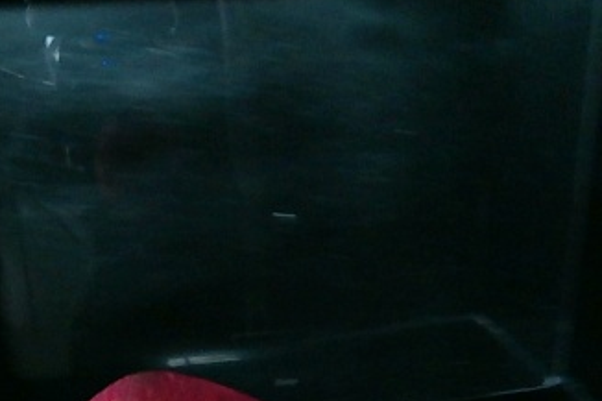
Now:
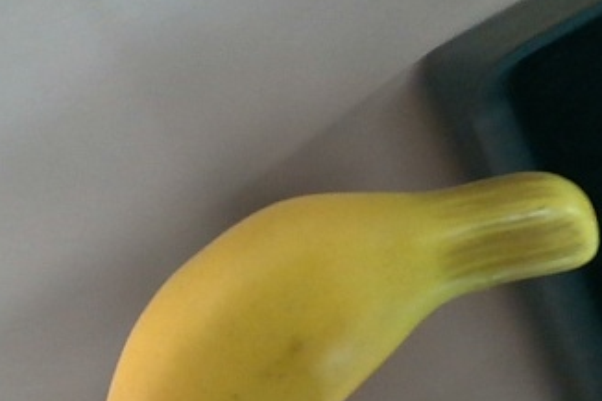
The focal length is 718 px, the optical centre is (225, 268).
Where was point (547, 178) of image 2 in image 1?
moved
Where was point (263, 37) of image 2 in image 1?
out of view
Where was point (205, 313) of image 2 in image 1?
out of view
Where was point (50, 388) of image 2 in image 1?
out of view
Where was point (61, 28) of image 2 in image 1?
out of view
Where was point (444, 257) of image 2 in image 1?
out of view
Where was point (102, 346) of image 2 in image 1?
out of view
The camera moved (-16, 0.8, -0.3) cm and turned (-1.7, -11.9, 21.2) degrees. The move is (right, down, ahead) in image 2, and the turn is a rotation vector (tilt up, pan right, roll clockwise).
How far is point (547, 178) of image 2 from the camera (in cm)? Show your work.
In image 1: it moved, so can't triangulate
Estimated depth ≈ 13.4 cm
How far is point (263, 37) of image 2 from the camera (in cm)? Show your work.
In image 1: out of view, so can't triangulate
Estimated depth ≈ 29.7 cm
